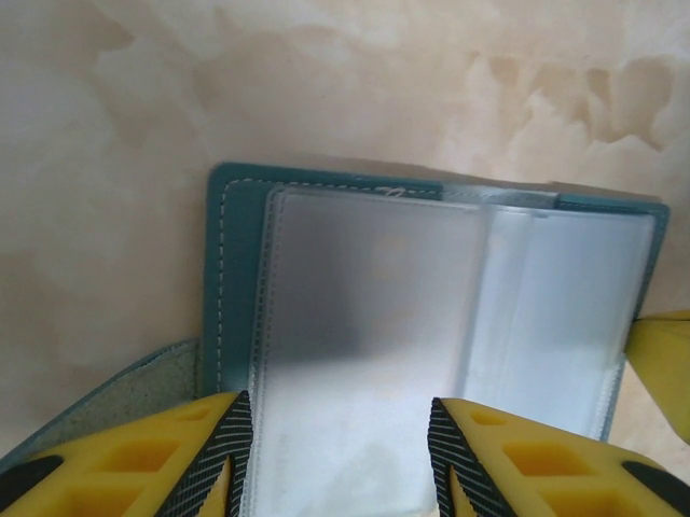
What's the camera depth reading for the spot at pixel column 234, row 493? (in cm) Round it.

8 cm from the camera.

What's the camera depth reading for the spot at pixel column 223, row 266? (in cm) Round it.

9 cm from the camera.

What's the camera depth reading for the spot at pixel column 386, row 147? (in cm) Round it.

11 cm from the camera.

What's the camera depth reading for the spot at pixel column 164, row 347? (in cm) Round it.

10 cm from the camera.

